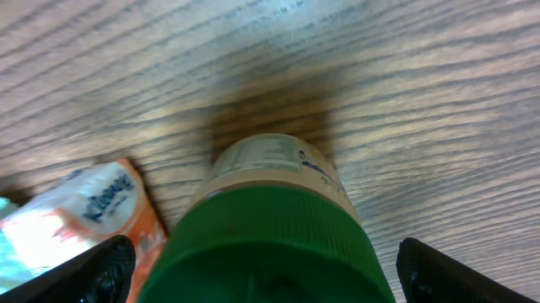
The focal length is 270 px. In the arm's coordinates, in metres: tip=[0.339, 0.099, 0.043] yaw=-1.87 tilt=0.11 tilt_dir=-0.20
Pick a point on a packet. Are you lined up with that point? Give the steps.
Packet: at (94, 209)
Going straight down, the gripper lands at: (269, 186)
Error right in the picture ≈ -0.070 m
Error up in the picture ≈ 0.006 m (as if seen from straight overhead; perspective puts the point's pixel below the landing spot)
Picture right, in the arm's axes = (cos(yaw), sin(yaw)) = (cos(-1.87), sin(-1.87)) = (-0.295, -0.956)
Picture up, in the arm's axes = (-sin(yaw), cos(yaw)) = (0.956, -0.295)
Move = error right · picture right + error up · picture up = -0.070 · (-0.295, -0.956) + 0.006 · (0.956, -0.295) = (0.026, 0.065) m
New position = tip + move = (0.339, 0.099) + (0.026, 0.065) = (0.365, 0.164) m
Distance to move = √(0.026² + 0.065²) = 0.070 m
Lined up (within 0.02 m)? 0.070 ≥ 0.02, so no
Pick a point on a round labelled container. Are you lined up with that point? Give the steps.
Round labelled container: at (268, 244)
Going straight down, the gripper lands at: (269, 186)
Error right in the picture ≈ 0.000 m
Error up in the picture ≈ 0.026 m (as if seen from straight overhead; perspective puts the point's pixel below the landing spot)
Picture right, in the arm's axes = (cos(yaw), sin(yaw)) = (cos(-1.87), sin(-1.87)) = (-0.295, -0.956)
Picture up, in the arm's axes = (-sin(yaw), cos(yaw)) = (0.956, -0.295)
Move = error right · picture right + error up · picture up = 0.000 · (-0.295, -0.956) + 0.026 · (0.956, -0.295) = (0.025, -0.008) m
New position = tip + move = (0.339, 0.099) + (0.025, -0.008) = (0.364, 0.091) m
Distance to move = √(0.025² + (-0.008)²) = 0.026 m
Lined up (within 0.02 m)? 0.026 ≥ 0.02, so no
